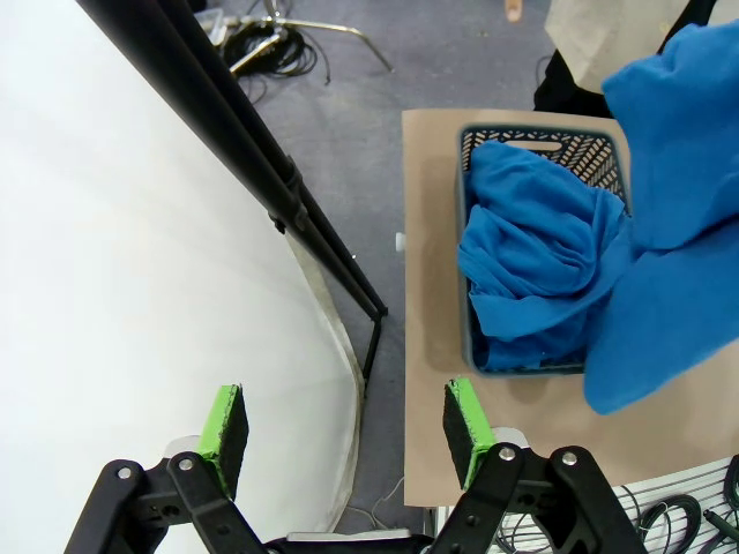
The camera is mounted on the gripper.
(1) please estimate depth for the white tabletop located at x=126, y=290
(A) 20.5 centimetres (B) 43.8 centimetres (C) 9.6 centimetres (D) 93.3 centimetres
Solution: B
(2) Of the two, the spot at x=611, y=426 and the spot at x=288, y=300, which one is farther back?
(A) the spot at x=288, y=300 (B) the spot at x=611, y=426
Solution: A
(3) Give me the range from the camera to the spot at x=537, y=337.
(A) 44.7 centimetres (B) 22.3 centimetres
Solution: A
(4) Say which is more distant from the camera: the spot at x=422, y=92 or the spot at x=198, y=271.
(A) the spot at x=422, y=92 (B) the spot at x=198, y=271
Solution: A
(5) Pick the nearer of the spot at x=195, y=291 and the spot at x=605, y=293.
(A) the spot at x=195, y=291 (B) the spot at x=605, y=293
Solution: B
